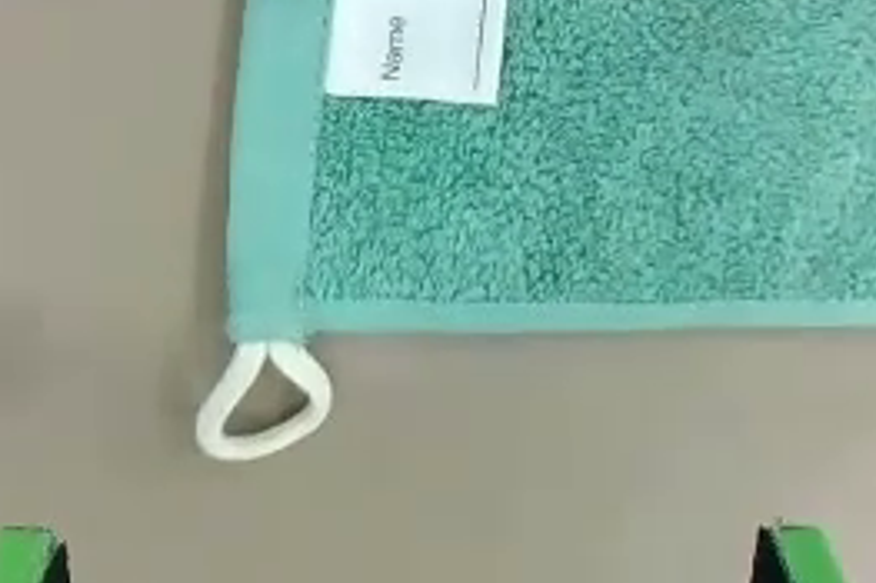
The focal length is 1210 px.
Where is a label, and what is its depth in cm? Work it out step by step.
Position in the image: (418, 14)
Edges: (335, 11), (505, 23)
Span in pixels = sqrt((505 - 335)^2 + (23 - 11)^2) = 170 px
Actual span: about 3.3 cm
Depth = focal length * actual span / span in pixels = 1210 * 3.3 / 170 = 23.5 cm
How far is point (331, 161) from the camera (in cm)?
23.4
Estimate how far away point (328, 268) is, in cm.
24.3
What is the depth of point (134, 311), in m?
0.237
